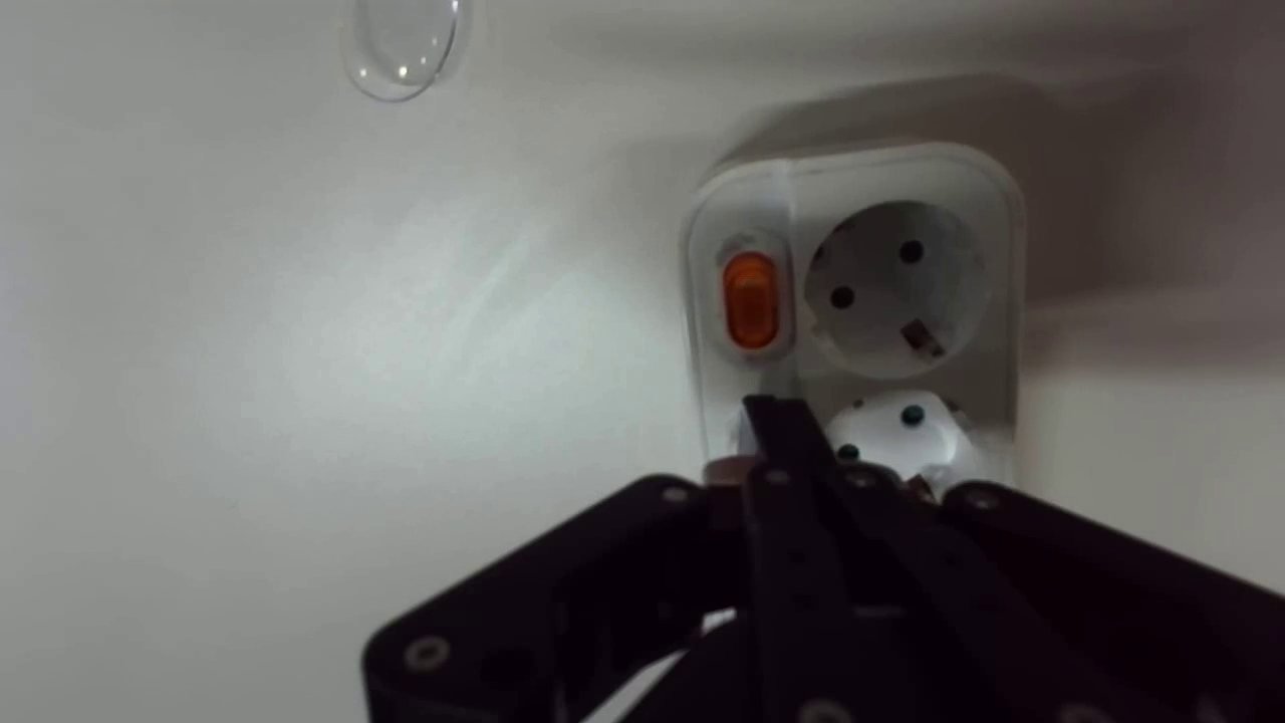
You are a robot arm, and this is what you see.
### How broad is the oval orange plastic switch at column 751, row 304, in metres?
0.012 metres

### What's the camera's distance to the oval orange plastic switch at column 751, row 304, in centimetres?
16.6 centimetres

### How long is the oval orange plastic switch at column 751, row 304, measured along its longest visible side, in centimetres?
2.3 centimetres

